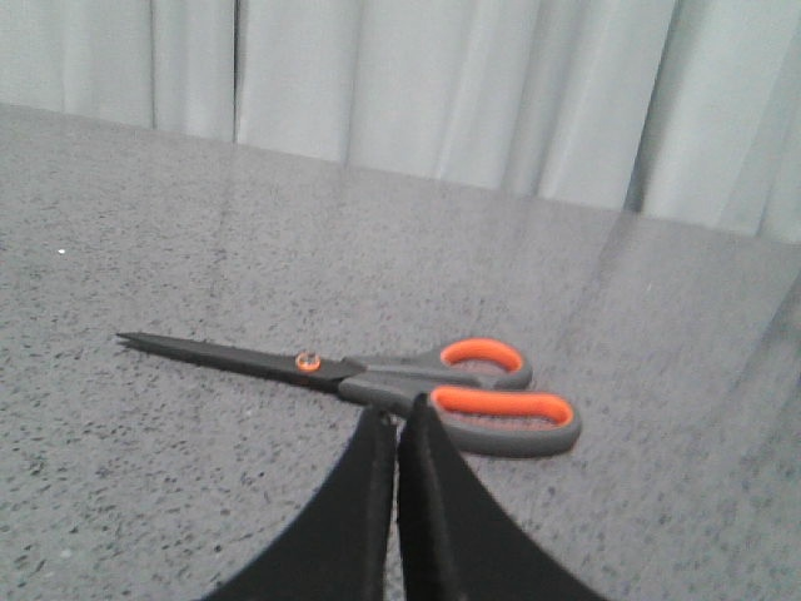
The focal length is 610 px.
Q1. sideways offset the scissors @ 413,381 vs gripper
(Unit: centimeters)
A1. About 0.7 cm to the right.

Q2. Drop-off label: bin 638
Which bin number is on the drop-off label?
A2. The drop-off label says bin 638.

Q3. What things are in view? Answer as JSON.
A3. ["scissors", "speckled grey surface", "white curtain-like backdrop", "dark gripper"]

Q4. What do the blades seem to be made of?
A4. The blades seem to be made of dark metal.

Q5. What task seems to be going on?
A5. The gripper seems to be about to pick up the scissors from the speckled surface.

